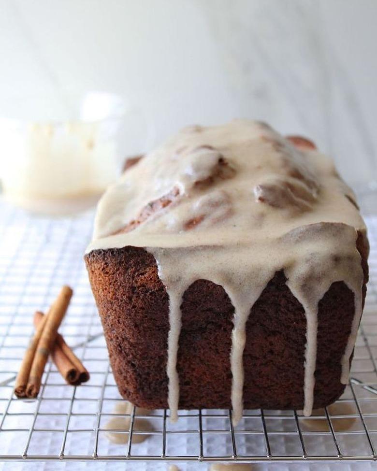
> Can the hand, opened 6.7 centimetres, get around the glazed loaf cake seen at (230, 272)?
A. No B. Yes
A
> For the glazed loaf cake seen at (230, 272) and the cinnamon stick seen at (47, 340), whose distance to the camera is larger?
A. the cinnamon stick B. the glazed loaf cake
A
